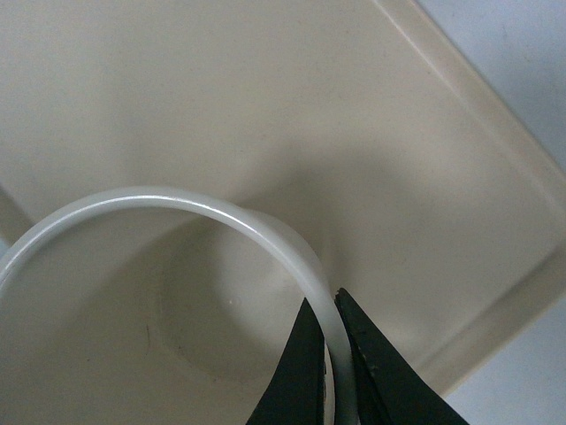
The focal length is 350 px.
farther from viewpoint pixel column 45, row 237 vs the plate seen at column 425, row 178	the plate seen at column 425, row 178
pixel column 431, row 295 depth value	17.5 centimeters
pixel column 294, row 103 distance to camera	17.5 centimeters
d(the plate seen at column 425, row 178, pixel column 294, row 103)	7.5 centimeters
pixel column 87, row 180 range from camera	17.9 centimeters
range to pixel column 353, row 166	17.4 centimeters
